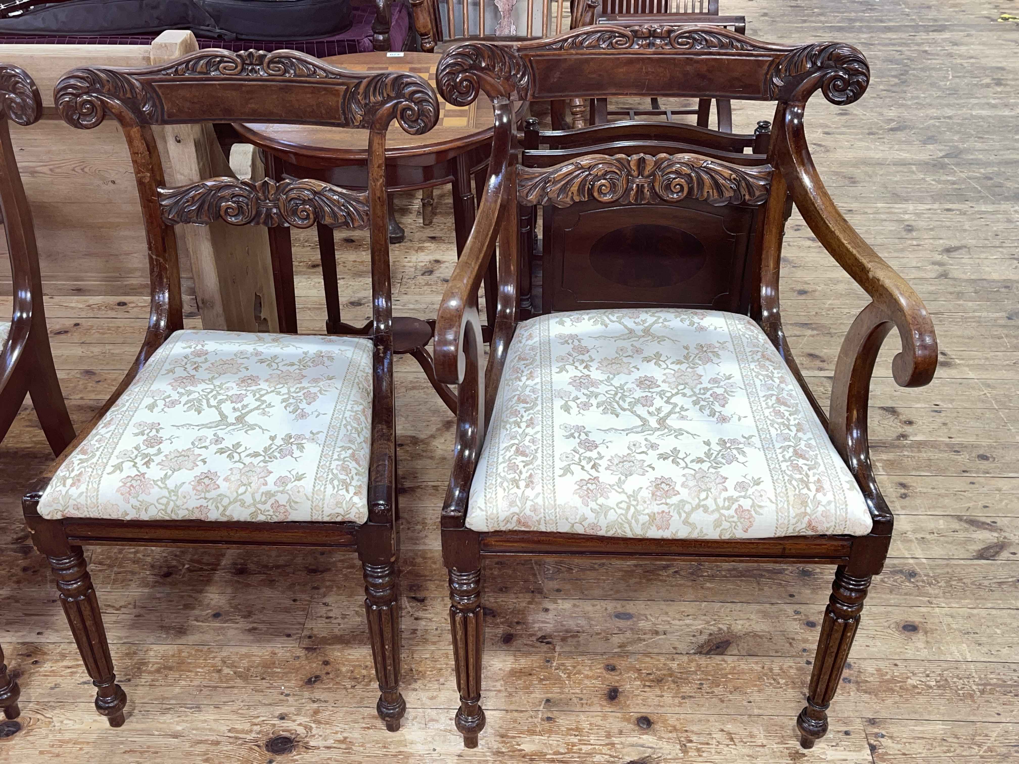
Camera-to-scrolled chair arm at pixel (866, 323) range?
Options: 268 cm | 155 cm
155 cm
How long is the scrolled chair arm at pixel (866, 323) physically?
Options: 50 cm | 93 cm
50 cm
